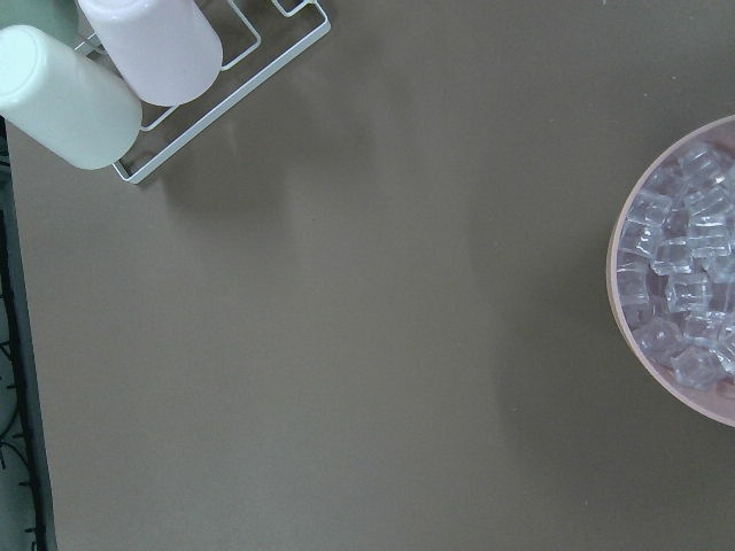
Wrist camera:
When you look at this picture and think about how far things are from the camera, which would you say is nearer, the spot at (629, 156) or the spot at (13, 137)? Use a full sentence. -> The nearer to the camera, of the spot at (629, 156) and the spot at (13, 137), is the spot at (629, 156).
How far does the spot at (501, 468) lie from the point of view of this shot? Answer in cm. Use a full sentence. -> The distance between the lens and the spot at (501, 468) is 43.5 centimeters.
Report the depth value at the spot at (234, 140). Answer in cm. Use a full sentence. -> From where the picture was taken, the spot at (234, 140) is about 47.4 centimeters away.
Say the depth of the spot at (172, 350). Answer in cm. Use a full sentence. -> The depth of the spot at (172, 350) is 47.7 centimeters.
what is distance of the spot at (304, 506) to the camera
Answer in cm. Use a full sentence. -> The camera is separated from the spot at (304, 506) by 45.7 centimeters.
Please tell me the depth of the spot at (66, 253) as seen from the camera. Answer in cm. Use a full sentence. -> The spot at (66, 253) has a depth from the camera of 49.4 centimeters.
